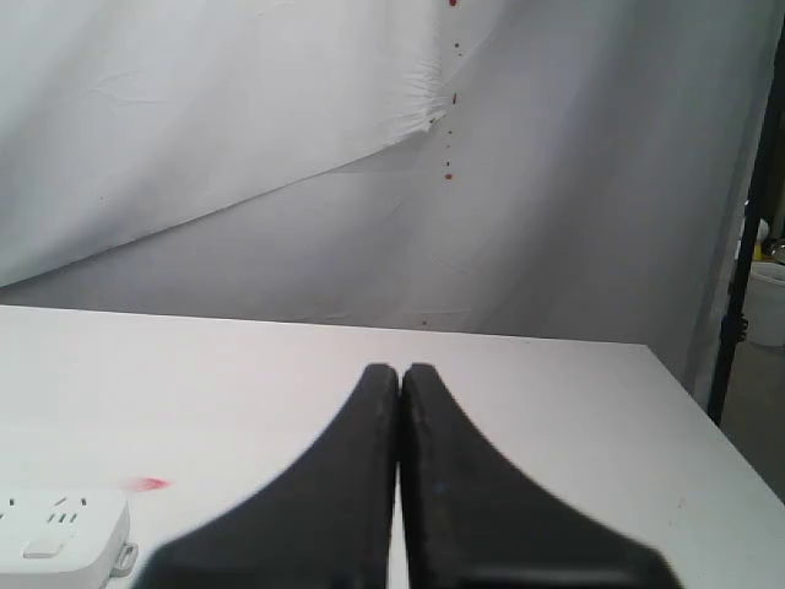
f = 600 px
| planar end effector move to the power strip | Left by 19 centimeters / down by 19 centimeters. |
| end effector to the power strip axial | 17 centimeters. |
